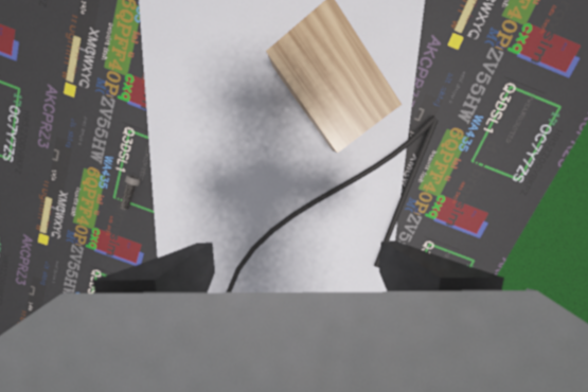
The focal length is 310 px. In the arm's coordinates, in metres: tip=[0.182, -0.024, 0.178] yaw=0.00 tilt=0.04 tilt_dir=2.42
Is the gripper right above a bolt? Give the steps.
Bolt: pixel (129, 191)
Where the gripper would land: (301, 195)
Error right in the image ~ -0.159 m
Error up in the image ~ 0.007 m
Image right, in the arm's axes = (cos(yaw), sin(yaw)) = (cos(0.00), sin(0.00)) = (1.000, 0.000)
Image up, in the arm's axes = (-sin(yaw), cos(yaw)) = (0.000, 1.000)
Move = error right * image right + error up * image up = -0.159 * (1.000, 0.000) + 0.007 * (0.000, 1.000) = (-0.159, 0.007) m
New position = tip + move = (0.182, -0.024) + (-0.159, 0.007) = (0.023, -0.017) m
Distance to move = sqrt((-0.159)**2 + 0.007**2) = 0.159 m
Lined up (within 0.02 m)? 0.159 >= 0.02, so no
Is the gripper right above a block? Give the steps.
Block: pixel (333, 75)
Where the gripper would land: (301, 195)
Error right in the image ~ 0.024 m
Error up in the image ~ 0.094 m
Image right, in the arm's axes = (cos(yaw), sin(yaw)) = (cos(0.00), sin(0.00)) = (1.000, 0.000)
Image up, in the arm's axes = (-sin(yaw), cos(yaw)) = (0.000, 1.000)
Move = error right * image right + error up * image up = 0.024 * (1.000, 0.000) + 0.094 * (0.000, 1.000) = (0.024, 0.094) m
New position = tip + move = (0.182, -0.024) + (0.024, 0.094) = (0.206, 0.070) m
Distance to move = sqrt(0.024**2 + 0.094**2) = 0.097 m
Lined up (within 0.02 m)? 0.097 >= 0.02, so no
